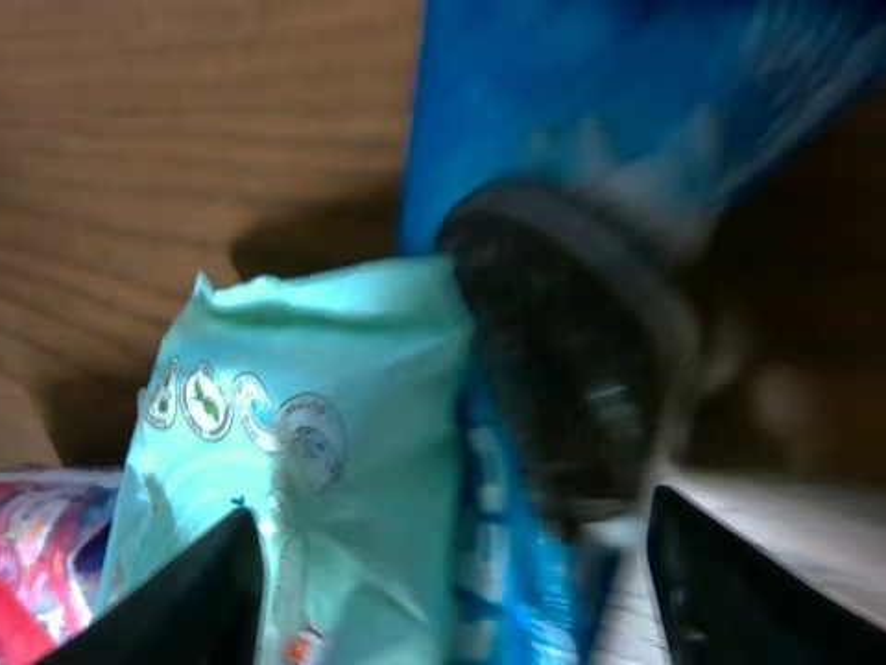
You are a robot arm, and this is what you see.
Operator: Say the move that gets the fingers lined up with the mint-green sachet.
Robot: Left: 2.1 cm / up: 2.0 cm
